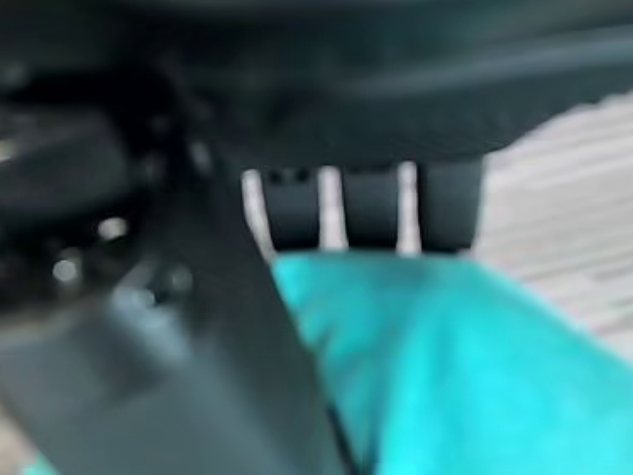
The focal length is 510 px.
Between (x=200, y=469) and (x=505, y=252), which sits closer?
(x=200, y=469)

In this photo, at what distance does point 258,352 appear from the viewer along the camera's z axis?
0.218 feet

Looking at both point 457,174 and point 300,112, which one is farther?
point 457,174

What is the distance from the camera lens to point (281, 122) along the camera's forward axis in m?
0.064

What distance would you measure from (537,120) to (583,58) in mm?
14

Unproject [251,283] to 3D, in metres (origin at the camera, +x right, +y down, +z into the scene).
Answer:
(-0.008, 0.006, 0.068)

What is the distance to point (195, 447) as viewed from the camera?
0.208 ft

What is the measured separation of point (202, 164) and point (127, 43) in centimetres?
1.7

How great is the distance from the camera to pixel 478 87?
0.058 m

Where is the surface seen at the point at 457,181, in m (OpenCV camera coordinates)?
(0.035, -0.014, 0.124)

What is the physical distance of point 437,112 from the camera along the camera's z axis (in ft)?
0.210

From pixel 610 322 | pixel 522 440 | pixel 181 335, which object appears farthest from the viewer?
pixel 610 322

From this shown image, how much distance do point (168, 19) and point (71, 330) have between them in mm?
32

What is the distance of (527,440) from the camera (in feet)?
0.351

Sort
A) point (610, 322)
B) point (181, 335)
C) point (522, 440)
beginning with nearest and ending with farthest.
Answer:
point (181, 335) < point (522, 440) < point (610, 322)

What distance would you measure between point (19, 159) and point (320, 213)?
0.292 ft

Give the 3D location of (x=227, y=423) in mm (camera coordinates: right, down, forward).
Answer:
(-11, 23, 64)

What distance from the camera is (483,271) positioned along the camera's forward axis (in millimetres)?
132

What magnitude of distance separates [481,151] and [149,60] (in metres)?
0.050

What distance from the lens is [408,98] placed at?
59 mm

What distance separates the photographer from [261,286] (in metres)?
0.070
